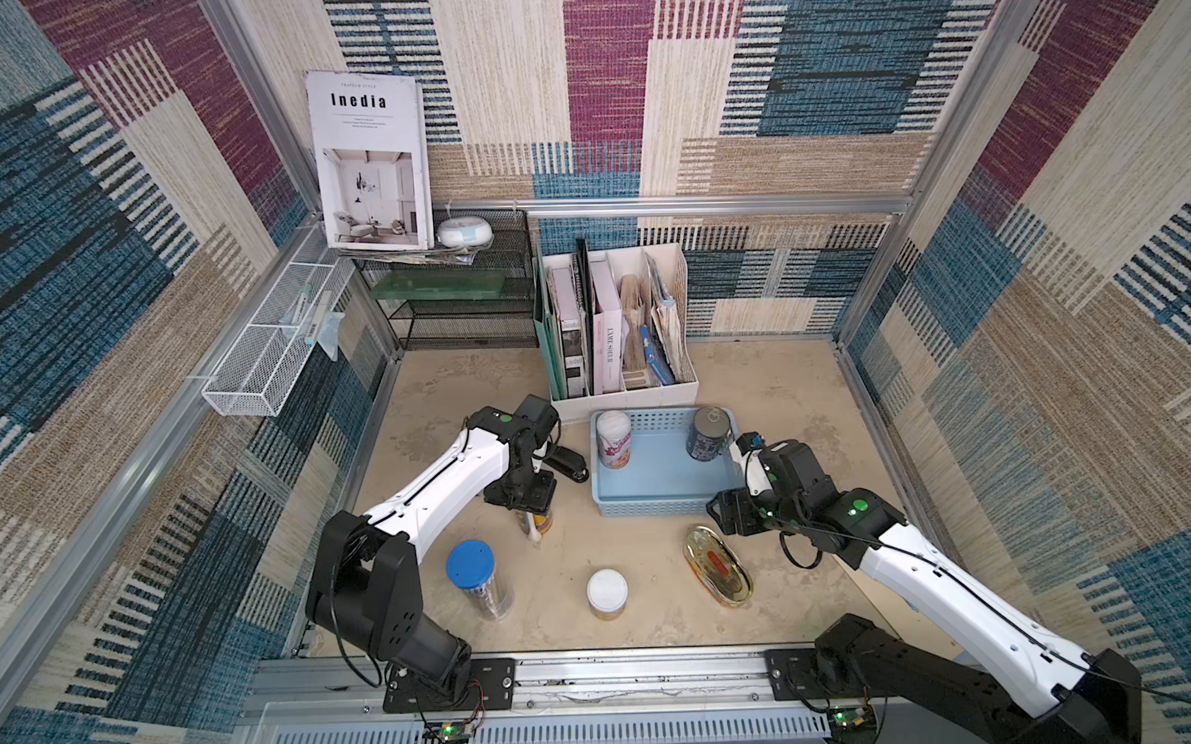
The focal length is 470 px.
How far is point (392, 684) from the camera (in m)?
0.746
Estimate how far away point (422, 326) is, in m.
1.207
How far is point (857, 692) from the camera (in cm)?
73.3
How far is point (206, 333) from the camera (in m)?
0.682
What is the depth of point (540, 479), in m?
0.769
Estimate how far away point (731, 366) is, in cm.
119.0
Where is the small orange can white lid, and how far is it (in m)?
(606, 589), 0.778 m
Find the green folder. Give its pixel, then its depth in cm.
(544, 327), 84.3 cm
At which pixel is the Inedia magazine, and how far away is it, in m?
(373, 147), 0.781 m
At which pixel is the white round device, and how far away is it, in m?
(461, 230), 0.869 m
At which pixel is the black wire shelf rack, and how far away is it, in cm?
(475, 291), 95.7 cm
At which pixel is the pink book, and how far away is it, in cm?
(607, 371), 104.7 cm
